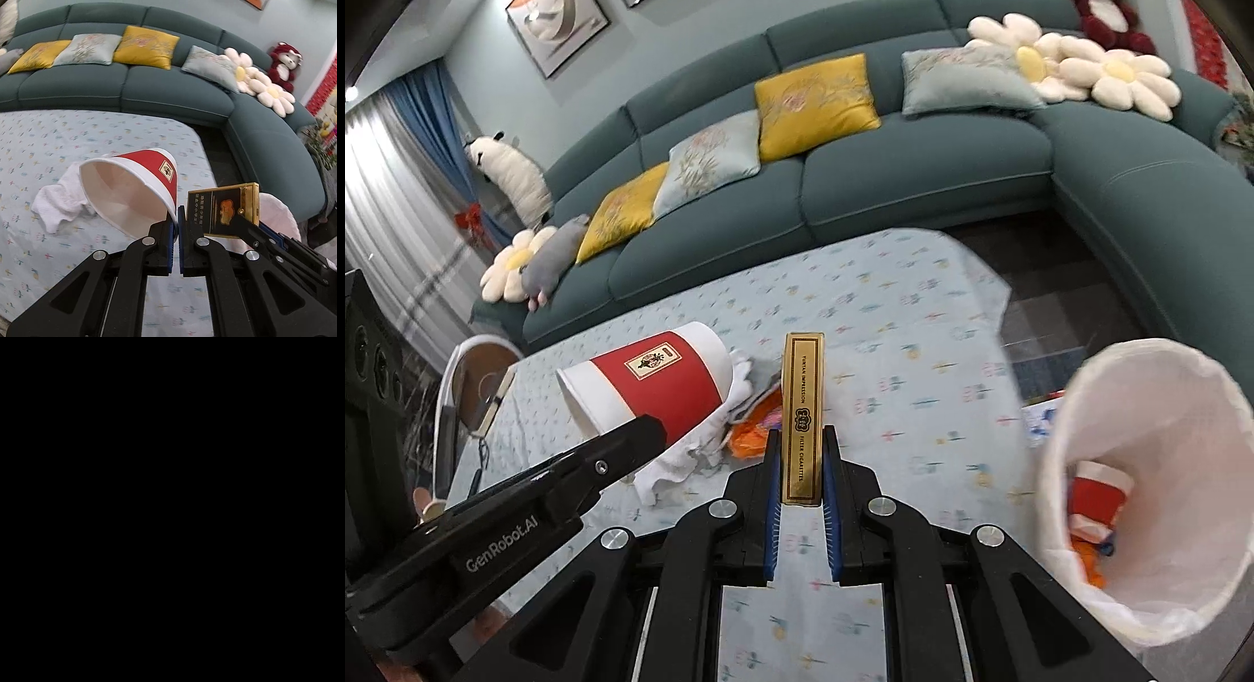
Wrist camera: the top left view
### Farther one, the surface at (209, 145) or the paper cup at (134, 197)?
the surface at (209, 145)

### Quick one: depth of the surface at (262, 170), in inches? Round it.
26 in

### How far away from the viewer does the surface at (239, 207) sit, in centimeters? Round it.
14 cm

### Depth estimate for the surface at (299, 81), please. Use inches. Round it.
45 in

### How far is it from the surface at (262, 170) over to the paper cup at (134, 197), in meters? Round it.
0.70 m

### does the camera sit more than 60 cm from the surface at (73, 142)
no

